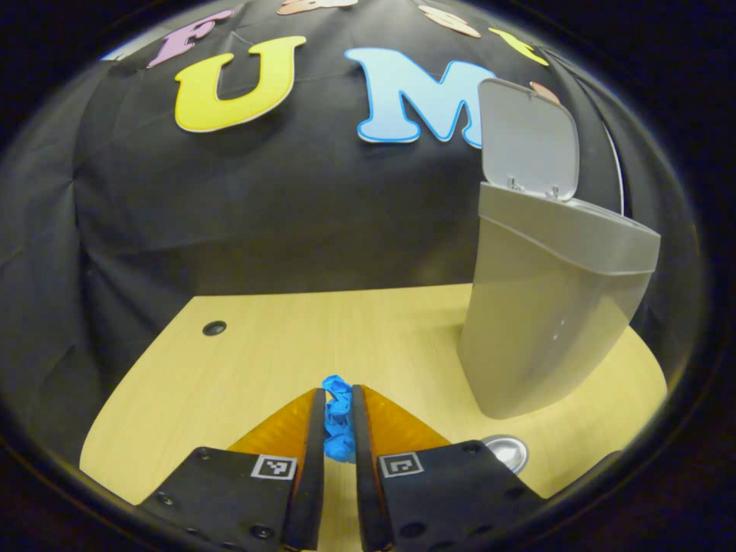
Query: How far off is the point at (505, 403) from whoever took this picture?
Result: 23.6 cm.
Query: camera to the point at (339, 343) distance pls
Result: 41.8 cm.
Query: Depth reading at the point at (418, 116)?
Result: 40.9 cm.
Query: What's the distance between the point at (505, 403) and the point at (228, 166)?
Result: 66.5 cm.
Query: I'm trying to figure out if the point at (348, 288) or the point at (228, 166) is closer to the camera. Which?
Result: The point at (228, 166).
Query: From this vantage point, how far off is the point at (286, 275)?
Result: 54.6 cm.
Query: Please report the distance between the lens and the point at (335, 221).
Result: 50.1 cm.
